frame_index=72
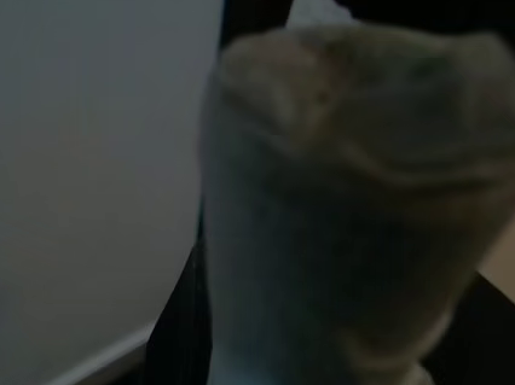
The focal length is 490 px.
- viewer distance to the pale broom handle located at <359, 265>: 69 millimetres.
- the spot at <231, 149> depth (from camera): 70 millimetres.
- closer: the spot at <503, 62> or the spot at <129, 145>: The spot at <503, 62>.
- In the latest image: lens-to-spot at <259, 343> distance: 72 millimetres.
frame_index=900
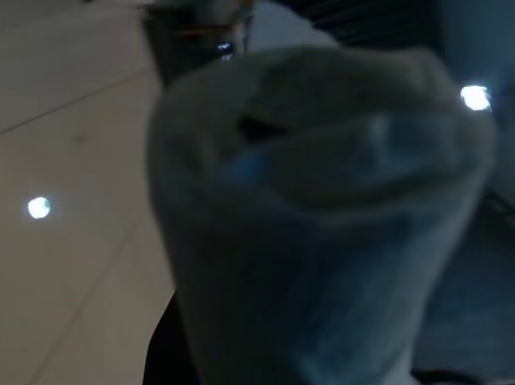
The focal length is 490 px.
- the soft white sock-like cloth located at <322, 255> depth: 88 millimetres.
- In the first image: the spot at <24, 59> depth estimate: 309 millimetres.
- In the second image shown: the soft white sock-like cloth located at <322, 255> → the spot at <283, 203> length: 12 millimetres.
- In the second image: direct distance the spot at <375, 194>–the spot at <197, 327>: 45 millimetres.
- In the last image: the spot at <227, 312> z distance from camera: 96 millimetres.
